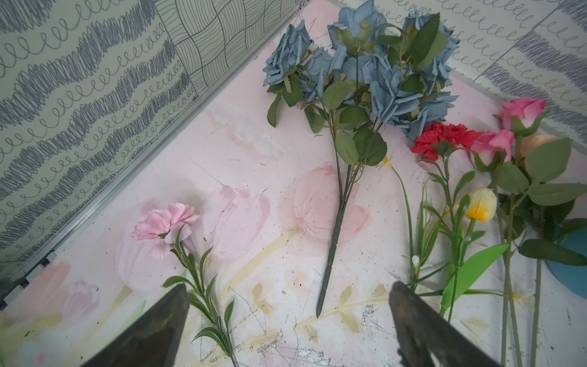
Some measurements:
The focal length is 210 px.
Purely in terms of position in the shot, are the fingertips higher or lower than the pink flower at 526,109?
lower

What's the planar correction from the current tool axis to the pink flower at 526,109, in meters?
right by 0.362 m, up by 0.035 m

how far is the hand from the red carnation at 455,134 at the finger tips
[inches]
about 12.0 in

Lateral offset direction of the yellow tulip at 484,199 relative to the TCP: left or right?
right

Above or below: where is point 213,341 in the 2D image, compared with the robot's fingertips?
below

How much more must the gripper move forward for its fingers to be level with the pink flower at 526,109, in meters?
about 0.260 m

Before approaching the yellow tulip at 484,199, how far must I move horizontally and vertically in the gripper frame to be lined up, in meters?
right by 0.258 m, down by 0.058 m

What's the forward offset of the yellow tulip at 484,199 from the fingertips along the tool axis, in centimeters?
about 16.8 cm

